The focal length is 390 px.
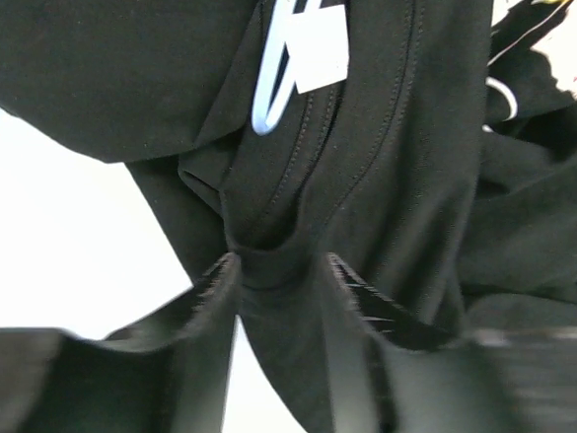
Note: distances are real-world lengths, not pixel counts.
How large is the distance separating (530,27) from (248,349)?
20.2 centimetres

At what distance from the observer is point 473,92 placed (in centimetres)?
14.8

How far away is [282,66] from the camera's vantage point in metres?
0.142

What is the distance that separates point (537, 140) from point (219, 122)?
0.130 metres

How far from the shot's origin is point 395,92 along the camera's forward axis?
0.490 feet

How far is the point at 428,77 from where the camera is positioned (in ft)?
0.487

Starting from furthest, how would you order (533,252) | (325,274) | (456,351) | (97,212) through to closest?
(97,212) → (533,252) → (325,274) → (456,351)

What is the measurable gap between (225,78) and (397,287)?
0.111m

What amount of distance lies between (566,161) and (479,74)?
0.049 metres

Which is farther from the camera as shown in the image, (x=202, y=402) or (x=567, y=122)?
(x=567, y=122)

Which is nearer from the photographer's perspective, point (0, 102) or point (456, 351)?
point (456, 351)

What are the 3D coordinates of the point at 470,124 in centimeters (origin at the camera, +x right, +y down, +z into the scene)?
(7.1, -3.6, 15.0)

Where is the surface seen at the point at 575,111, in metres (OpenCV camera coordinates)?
(0.113, -0.041, 0.151)

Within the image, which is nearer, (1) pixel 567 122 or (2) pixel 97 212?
(1) pixel 567 122

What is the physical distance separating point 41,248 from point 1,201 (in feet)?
0.106

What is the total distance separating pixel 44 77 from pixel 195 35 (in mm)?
65

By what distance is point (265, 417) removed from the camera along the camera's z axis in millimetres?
224

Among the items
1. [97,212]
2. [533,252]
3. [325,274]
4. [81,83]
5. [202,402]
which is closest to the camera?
[202,402]

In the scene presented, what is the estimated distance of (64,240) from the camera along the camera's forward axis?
0.208 m

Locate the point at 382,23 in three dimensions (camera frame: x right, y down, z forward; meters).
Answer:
(0.035, -0.072, 0.143)

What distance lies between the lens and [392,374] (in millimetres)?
52

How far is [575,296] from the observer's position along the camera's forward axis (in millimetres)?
192

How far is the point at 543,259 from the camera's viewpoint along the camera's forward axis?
179 mm
